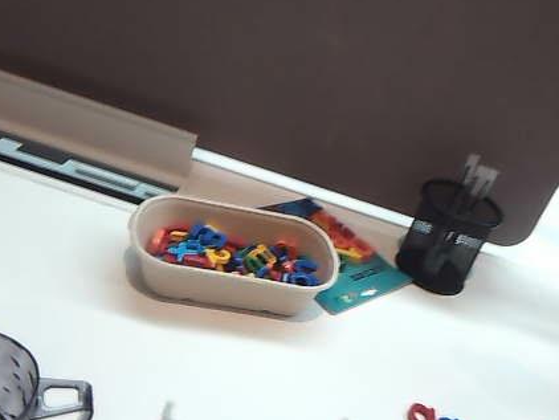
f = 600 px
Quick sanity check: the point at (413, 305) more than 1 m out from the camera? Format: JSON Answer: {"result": false}
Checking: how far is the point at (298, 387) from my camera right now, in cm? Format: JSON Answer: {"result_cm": 48.4}
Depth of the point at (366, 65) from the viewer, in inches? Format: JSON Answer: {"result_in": 25.7}
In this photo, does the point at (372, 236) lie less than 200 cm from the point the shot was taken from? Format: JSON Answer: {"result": true}
